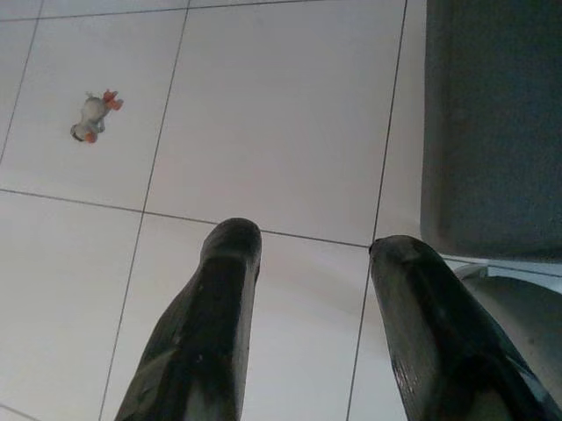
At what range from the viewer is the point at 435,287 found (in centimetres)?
7.1

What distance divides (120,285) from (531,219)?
0.84m

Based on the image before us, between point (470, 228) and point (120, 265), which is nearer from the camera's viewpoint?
point (470, 228)

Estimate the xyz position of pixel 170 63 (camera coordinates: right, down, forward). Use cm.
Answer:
(-29.3, -38.3, 93.0)

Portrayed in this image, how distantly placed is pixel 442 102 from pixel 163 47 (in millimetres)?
791

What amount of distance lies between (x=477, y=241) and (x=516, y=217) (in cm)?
4.4

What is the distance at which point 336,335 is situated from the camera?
2.317 ft

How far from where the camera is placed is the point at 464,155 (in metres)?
0.38

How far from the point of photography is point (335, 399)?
684 mm

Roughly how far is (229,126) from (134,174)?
0.903ft

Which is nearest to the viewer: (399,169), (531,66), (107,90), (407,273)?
(407,273)

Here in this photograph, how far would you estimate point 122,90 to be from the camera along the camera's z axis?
960 mm

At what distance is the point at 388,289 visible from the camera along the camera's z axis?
0.296 feet

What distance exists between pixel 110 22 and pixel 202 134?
47.7 centimetres

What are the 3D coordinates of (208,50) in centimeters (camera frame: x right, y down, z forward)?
(-18.9, -40.6, 90.5)

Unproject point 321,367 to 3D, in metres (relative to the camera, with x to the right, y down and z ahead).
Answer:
(0.076, 0.309, 0.701)

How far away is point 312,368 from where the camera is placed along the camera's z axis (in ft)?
2.31

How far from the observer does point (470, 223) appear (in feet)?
1.24

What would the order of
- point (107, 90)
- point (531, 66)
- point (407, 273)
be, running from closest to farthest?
1. point (407, 273)
2. point (531, 66)
3. point (107, 90)

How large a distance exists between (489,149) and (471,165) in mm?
24

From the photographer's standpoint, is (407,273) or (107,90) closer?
(407,273)

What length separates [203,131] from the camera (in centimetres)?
87.4

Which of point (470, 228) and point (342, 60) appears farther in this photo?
point (342, 60)
